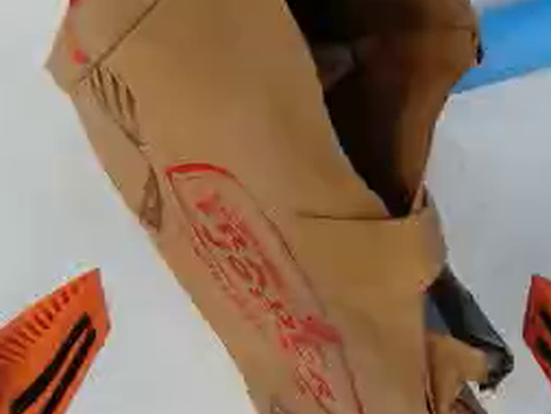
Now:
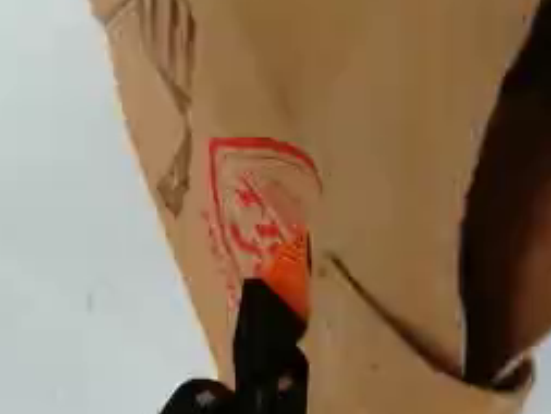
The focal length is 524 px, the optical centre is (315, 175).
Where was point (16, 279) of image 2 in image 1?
[50, 287]
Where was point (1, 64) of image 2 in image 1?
[31, 103]
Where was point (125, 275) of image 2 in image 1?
[144, 278]
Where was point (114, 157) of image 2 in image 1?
hidden
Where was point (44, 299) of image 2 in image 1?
hidden
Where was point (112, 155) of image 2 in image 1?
hidden
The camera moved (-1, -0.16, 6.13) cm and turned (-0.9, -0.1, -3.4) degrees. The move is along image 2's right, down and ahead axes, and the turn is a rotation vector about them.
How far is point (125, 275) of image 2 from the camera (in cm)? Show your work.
Match in image 1: (144, 278)
Lens distortion: small
Without the rotation = (144, 278) rotated by (0.9, 0.1, 3.4) degrees = (140, 259)
Shift in y = 259 − 275 = -16 px
Pixels from centre = 259 − 175 = 84 px
Depth = (focal length × move down − pixels from centre × move ahead) / shift = (524 × (-0.16) − 84 × 6.13) / (-16) = (-83.84 − 514.92) / (-16) = -598.76 / (-16) = 37.4 cm
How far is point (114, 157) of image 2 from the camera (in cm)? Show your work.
Match in image 1: hidden, so can't triangulate
Depth ≈ 35.4 cm
